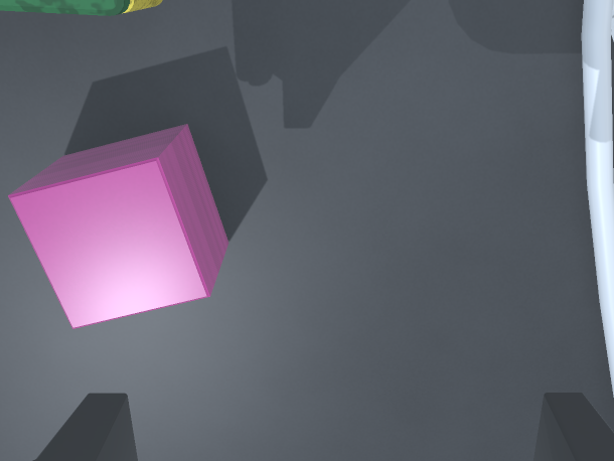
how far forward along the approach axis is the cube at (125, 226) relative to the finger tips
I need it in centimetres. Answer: 4.6 centimetres
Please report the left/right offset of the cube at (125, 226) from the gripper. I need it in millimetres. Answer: left 45 millimetres
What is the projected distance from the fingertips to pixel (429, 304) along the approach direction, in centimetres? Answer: 8.0 centimetres
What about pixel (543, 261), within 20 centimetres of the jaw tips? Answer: yes
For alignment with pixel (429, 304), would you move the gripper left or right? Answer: right
